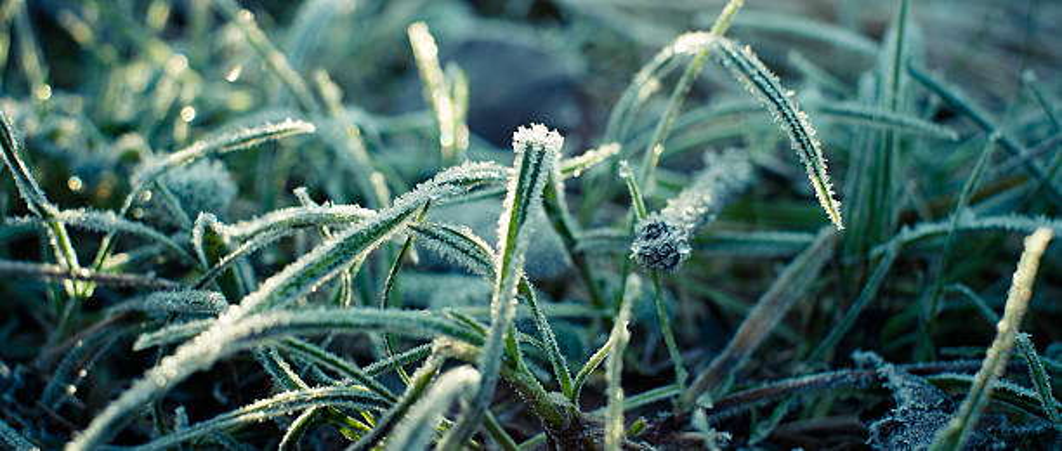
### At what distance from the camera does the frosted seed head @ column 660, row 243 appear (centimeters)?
13.7 cm

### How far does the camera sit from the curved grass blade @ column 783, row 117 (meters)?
0.135 m

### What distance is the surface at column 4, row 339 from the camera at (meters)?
0.180 m

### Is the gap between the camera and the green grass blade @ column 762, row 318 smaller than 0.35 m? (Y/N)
Y

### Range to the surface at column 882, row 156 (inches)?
6.9 in

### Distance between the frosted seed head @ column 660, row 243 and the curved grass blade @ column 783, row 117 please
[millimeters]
26 mm

